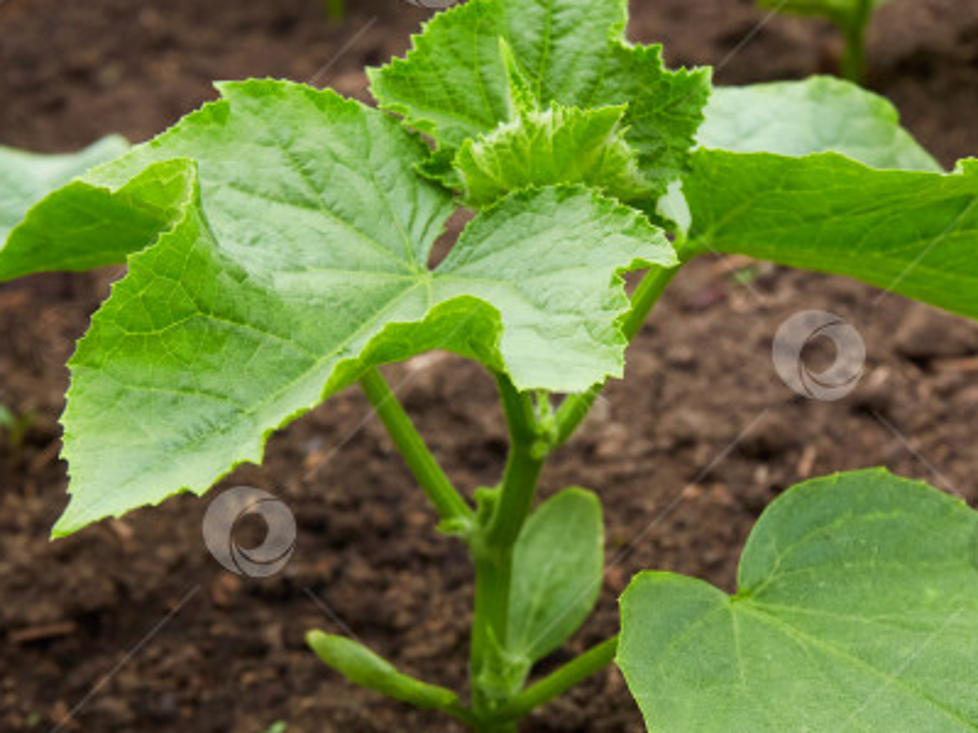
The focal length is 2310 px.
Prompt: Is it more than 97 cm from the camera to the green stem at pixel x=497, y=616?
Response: Nope.

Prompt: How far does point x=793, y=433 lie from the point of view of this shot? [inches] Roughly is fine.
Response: 25 in.

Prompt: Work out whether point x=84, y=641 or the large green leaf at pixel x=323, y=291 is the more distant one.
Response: Point x=84, y=641.

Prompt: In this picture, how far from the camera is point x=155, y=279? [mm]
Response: 397 mm.

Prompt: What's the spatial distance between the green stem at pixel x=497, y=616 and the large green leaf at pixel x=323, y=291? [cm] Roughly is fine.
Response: 10 cm.

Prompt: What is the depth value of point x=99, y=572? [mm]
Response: 621 mm.

